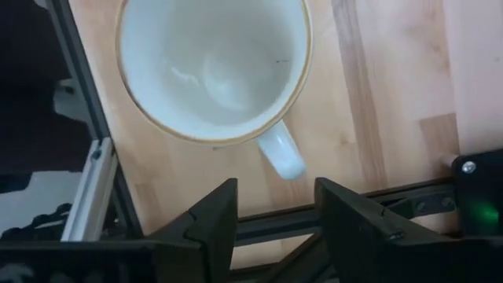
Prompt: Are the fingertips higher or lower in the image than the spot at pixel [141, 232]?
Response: higher

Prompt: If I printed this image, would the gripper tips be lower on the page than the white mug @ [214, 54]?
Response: yes

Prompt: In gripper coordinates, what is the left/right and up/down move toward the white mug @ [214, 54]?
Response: left by 5 centimetres and up by 5 centimetres

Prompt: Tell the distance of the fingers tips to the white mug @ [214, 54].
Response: approx 17 centimetres

